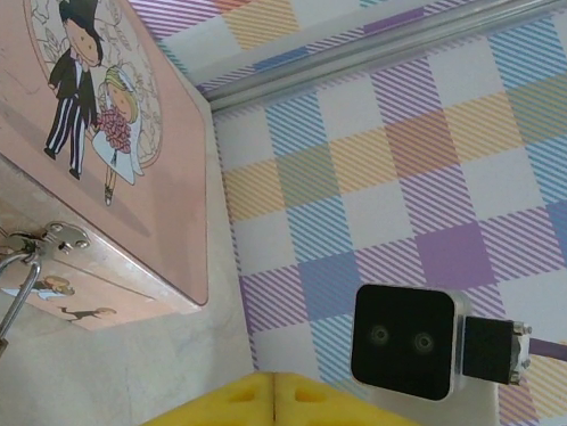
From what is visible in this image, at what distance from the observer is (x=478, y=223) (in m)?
0.629

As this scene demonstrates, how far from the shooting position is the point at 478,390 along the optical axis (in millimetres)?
165

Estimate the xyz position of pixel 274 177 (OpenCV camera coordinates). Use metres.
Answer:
(-0.014, -0.057, 0.718)

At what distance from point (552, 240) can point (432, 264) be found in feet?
0.517

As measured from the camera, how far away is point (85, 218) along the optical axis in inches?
7.44

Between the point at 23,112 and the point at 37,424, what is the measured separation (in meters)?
0.172

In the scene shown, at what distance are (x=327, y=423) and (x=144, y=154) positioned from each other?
218mm

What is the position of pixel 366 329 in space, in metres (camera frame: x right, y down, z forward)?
(0.034, 0.048, 0.183)

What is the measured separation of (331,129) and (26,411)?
1.892 feet

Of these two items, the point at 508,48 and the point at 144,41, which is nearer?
the point at 144,41

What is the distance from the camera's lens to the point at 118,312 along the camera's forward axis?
272mm

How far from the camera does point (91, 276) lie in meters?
0.227

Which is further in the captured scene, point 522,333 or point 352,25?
point 352,25

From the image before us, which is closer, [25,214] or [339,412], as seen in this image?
[339,412]

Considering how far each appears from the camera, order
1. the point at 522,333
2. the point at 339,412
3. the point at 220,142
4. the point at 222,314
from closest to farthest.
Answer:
the point at 339,412 → the point at 522,333 → the point at 222,314 → the point at 220,142

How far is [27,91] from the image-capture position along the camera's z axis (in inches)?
6.86

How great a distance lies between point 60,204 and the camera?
17.6 centimetres

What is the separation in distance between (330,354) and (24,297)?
1.657 feet

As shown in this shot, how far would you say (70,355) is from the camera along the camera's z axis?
27.4 cm

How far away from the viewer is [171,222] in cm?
26.9

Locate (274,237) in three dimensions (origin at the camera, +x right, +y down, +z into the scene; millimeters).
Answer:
(-13, 38, 696)

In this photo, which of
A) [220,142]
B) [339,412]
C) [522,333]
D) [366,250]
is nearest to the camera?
[339,412]

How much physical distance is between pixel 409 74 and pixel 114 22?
0.535 meters
